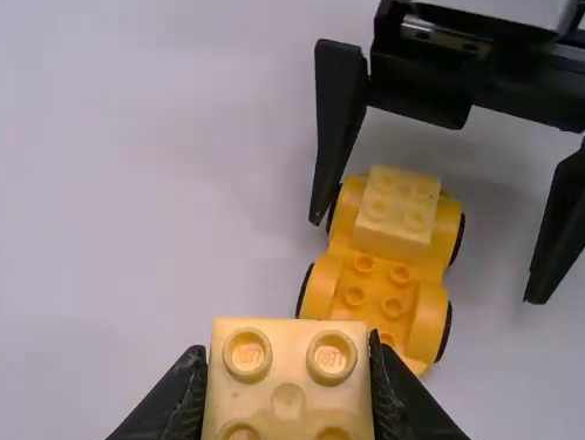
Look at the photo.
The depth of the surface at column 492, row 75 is 17.8 cm.
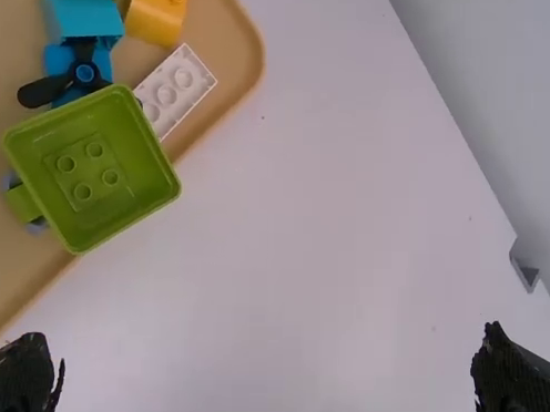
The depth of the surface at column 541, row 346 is 53.1 cm.
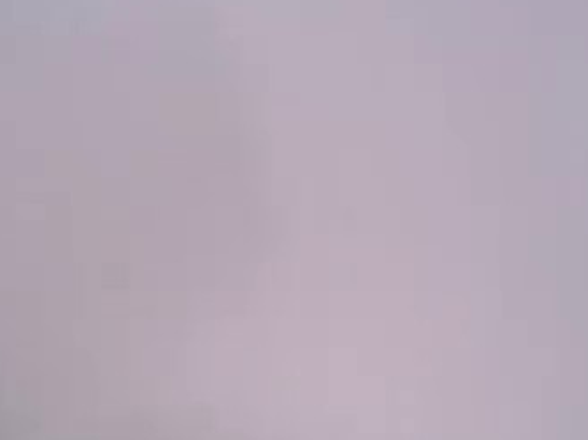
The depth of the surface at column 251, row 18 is 23.7 cm.
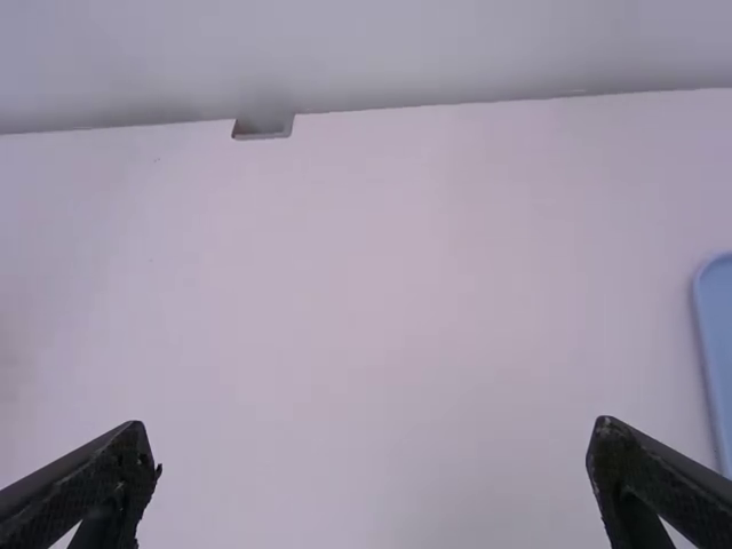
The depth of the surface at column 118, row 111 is 51.2 cm.
